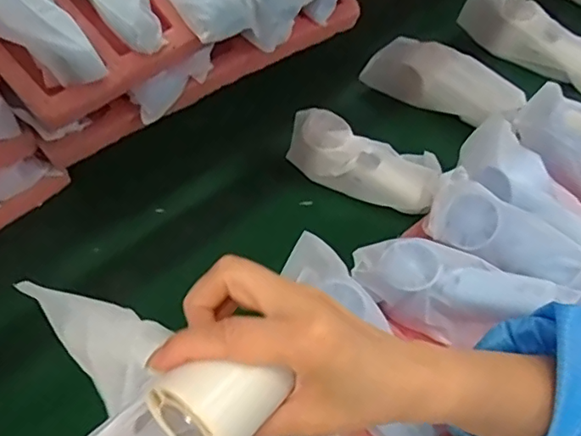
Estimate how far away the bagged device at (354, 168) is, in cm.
61.0
